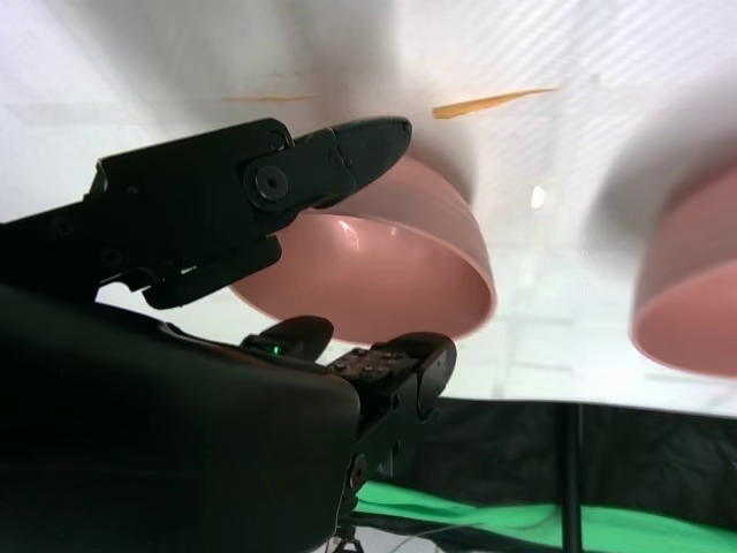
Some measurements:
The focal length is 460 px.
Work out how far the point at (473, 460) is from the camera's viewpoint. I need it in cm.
71.4
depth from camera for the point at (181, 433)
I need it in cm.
6.1
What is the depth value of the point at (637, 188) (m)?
0.203
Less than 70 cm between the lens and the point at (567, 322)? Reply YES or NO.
YES
